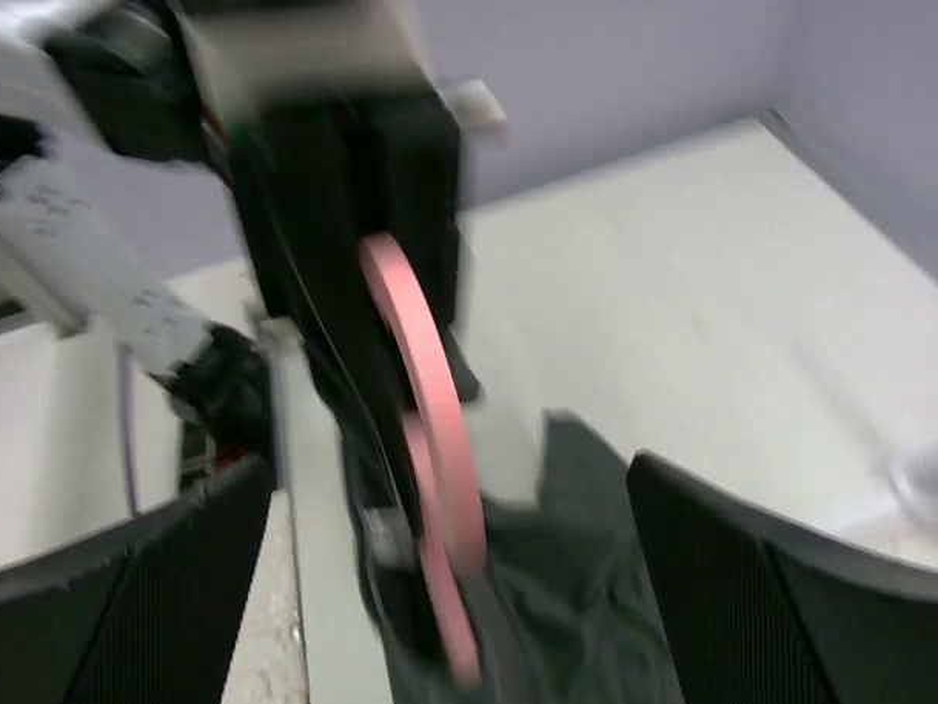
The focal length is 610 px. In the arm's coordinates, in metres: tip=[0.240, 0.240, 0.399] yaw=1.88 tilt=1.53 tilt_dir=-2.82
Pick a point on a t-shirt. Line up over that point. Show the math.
T-shirt: pixel (584, 616)
Where the gripper would land: (451, 452)
Gap right in the image ≈ 0.021 m
Gap up in the image ≈ 0.059 m, ignoring height (the point only appears below the landing spot because of the viewpoint)
Image right, in the arm's axes = (cos(yaw), sin(yaw)) = (cos(1.88), sin(1.88)) = (-0.304, 0.953)
Image up, in the arm's axes = (-sin(yaw), cos(yaw)) = (-0.953, -0.304)
Move = gap right × image right + gap up × image up = 0.021 × (-0.304, 0.953) + 0.059 × (-0.953, -0.304) = (-0.063, 0.002) m
New position = tip + move = (0.240, 0.240) + (-0.063, 0.002) = (0.177, 0.242) m
Length of the move = √((-0.063)² + 0.002²) = 0.063 m
Lined up before moving (within 0.02 m)? 0.063 ≥ 0.02, so no
